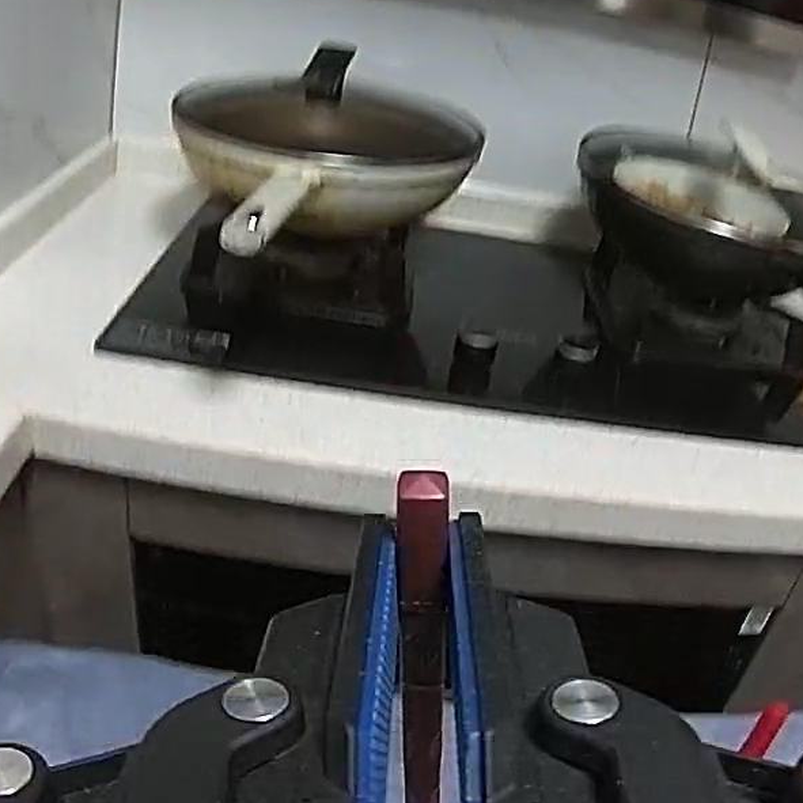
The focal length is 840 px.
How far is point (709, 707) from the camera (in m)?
0.76
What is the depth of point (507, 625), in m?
0.10
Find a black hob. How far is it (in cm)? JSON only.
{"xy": [385, 336], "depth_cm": 78.8}
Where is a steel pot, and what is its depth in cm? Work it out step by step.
Position in the image: (317, 151)
Endpoints: (308, 64), (361, 235)
Span in pixels = √((361 − 308)² + (235 − 64)²) = 179 px
Actual span ≈ 17.2 cm
Depth = focal length × actual span ÷ span in pixels = 840 × 17.2 ÷ 179 = 80.7 cm
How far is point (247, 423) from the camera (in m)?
0.63
